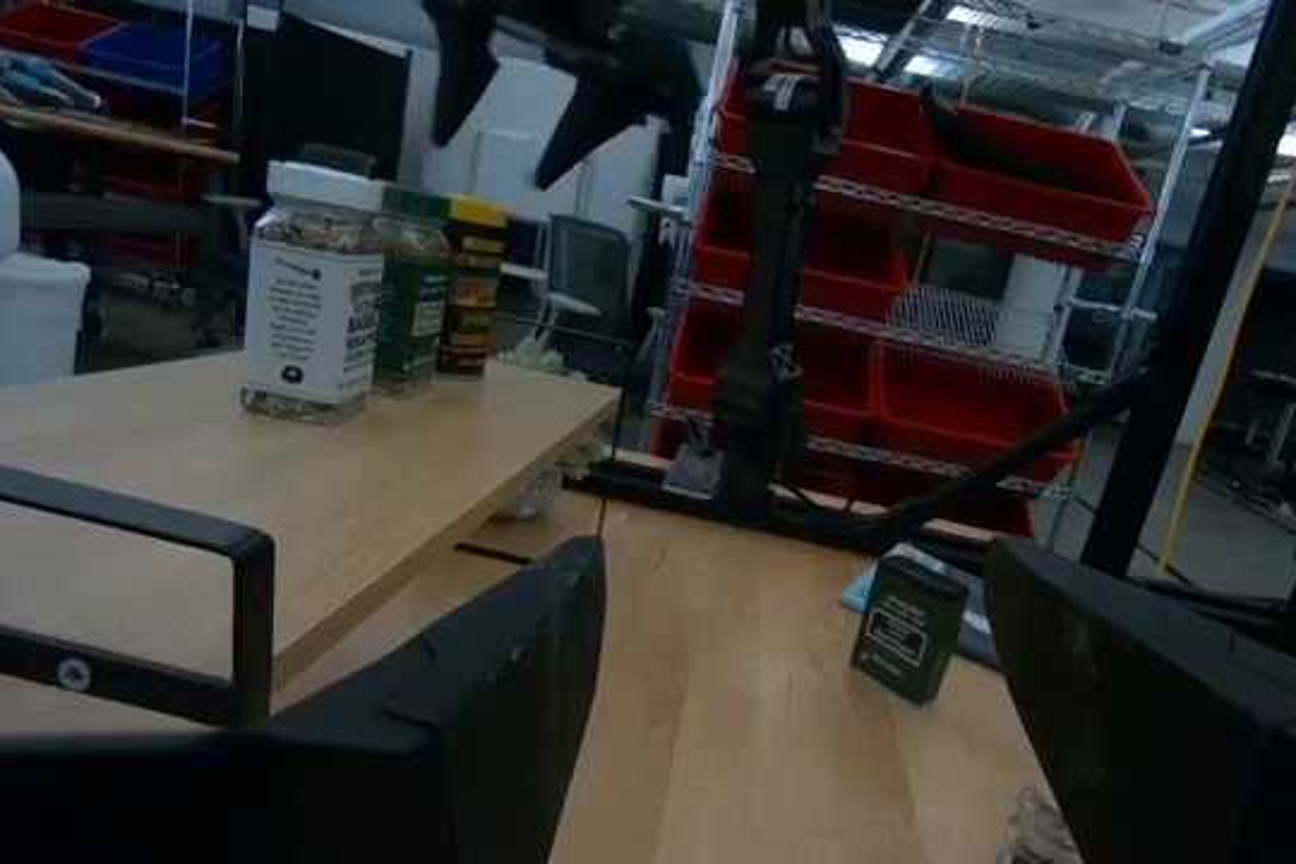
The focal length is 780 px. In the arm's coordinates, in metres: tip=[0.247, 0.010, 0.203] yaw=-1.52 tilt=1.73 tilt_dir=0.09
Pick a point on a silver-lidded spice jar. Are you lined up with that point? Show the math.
Silver-lidded spice jar: pixel (313, 274)
Where the gripper would land, going straight down: below the image
Error right in the image ≈ -0.191 m
Error up in the image ≈ 0.221 m
Image right, in the arm's axes = (cos(yaw), sin(yaw)) = (cos(-1.52), sin(-1.52)) = (0.051, -0.999)
Image up, in the arm's axes = (-sin(yaw), cos(yaw)) = (0.999, 0.051)
Move = error right × image right + error up × image up = -0.191 × (0.051, -0.999) + 0.221 × (0.999, 0.051) = (0.211, 0.202) m
Target = tip + move = (0.247, 0.010) + (0.211, 0.202) = (0.458, 0.212) m
Distance to move = √(0.211² + 0.202²) = 0.292 m
Lined up (within 0.02 m)? 0.292 ≥ 0.02, so no
